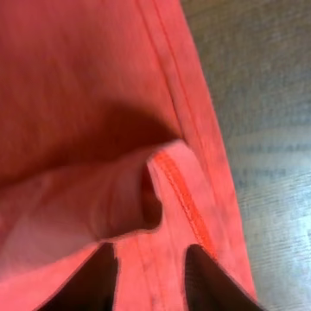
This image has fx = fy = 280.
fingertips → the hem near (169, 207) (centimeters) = 3.1
